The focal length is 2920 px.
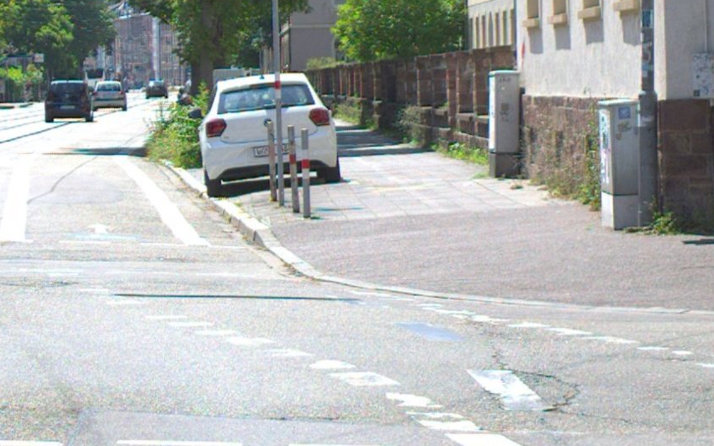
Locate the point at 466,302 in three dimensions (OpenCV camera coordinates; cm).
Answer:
(76, 55, 2046)

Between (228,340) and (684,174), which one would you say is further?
(684,174)

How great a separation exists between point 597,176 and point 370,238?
3.70m

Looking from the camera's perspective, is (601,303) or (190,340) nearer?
(190,340)

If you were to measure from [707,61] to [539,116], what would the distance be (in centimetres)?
1141

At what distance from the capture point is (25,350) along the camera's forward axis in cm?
1587

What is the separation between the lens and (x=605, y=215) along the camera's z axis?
27456 millimetres

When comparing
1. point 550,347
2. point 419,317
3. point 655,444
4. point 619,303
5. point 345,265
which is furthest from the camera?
point 345,265

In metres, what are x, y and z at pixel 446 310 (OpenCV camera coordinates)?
(0.60, 0.57, 19.50)

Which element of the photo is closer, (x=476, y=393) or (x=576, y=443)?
(x=576, y=443)

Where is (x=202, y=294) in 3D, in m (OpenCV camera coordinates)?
(-1.10, 0.51, 20.85)

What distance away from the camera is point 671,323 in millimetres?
18715

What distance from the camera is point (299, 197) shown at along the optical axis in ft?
111

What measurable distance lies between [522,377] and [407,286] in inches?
284

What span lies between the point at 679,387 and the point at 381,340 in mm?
2714

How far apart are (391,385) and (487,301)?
6.47 metres

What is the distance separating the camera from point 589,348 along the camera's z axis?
16.4 m

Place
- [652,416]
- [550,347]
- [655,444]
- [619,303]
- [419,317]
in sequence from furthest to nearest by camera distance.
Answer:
[619,303] > [419,317] > [550,347] > [652,416] > [655,444]

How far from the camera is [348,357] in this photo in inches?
616

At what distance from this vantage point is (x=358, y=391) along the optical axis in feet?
46.1

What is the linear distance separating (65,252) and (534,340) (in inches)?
354

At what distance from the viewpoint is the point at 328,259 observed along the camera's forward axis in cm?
2524

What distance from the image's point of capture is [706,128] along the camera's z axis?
24.2 m
